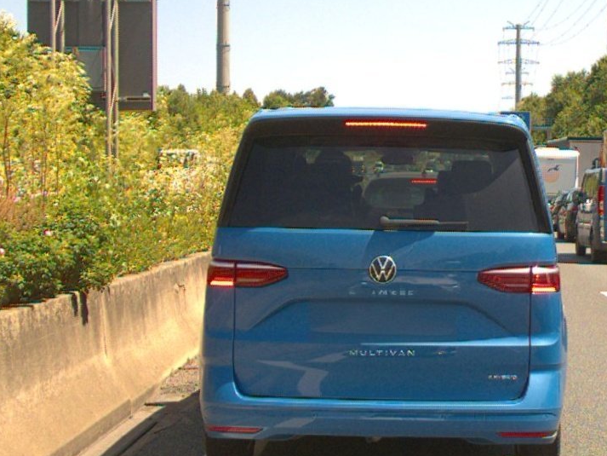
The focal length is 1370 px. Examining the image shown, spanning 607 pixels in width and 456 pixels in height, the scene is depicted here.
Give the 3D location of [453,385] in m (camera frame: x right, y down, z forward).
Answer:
(0.73, 0.73, 6.65)

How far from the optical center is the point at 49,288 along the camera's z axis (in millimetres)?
8545

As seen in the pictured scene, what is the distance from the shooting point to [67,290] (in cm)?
911

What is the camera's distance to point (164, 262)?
12.3 metres

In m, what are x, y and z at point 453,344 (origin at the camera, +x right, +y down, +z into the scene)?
(0.73, 0.54, 6.64)

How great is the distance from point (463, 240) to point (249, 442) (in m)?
1.43

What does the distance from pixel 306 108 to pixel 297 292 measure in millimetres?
954

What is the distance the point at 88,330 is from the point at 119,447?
929mm

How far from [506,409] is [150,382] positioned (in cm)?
419

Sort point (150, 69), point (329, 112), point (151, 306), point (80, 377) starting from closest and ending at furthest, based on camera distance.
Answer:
point (329, 112) → point (80, 377) → point (151, 306) → point (150, 69)

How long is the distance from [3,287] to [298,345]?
2.07 meters

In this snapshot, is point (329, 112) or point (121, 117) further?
point (121, 117)

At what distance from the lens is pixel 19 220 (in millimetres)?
8287

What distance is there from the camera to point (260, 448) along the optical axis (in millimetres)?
7831

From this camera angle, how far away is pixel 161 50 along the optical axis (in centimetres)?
1389

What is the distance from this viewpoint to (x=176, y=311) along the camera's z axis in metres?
11.9

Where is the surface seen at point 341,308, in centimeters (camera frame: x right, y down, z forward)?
(19, 37, 668)

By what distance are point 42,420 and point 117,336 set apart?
2.04 meters

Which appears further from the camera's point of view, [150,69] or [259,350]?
[150,69]

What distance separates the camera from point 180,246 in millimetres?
12362

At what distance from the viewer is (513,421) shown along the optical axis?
258 inches

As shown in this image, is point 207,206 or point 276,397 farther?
point 207,206

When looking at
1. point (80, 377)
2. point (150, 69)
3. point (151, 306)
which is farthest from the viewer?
point (150, 69)
